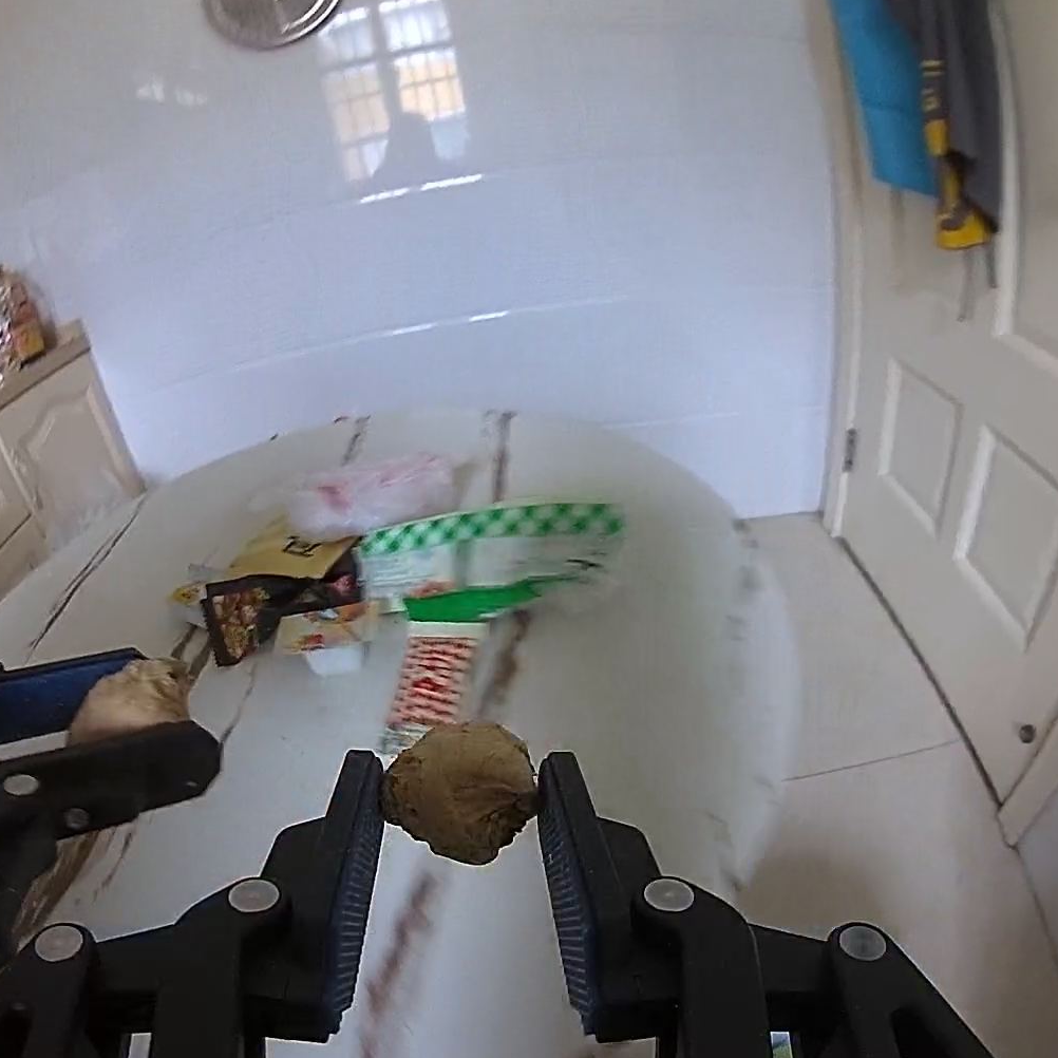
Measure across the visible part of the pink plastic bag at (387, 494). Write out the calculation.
Real span: about 9.6 cm
Endpoints: (286, 511), (454, 484)
Span in the image = sqrt((454 - 286)^2 + (511 - 484)^2) = 170 px
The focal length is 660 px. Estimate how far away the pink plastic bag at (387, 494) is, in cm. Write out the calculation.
Distance = focal length * real span / span in the image = 660 * 9.6 / 170 = 37.3 cm
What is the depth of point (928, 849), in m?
0.75
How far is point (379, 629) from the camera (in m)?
0.31
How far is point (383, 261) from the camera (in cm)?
113.7
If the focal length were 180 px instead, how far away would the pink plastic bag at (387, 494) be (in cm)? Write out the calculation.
Distance = focal length * real span / span in the image = 180 * 9.6 / 170 = 10.2 cm
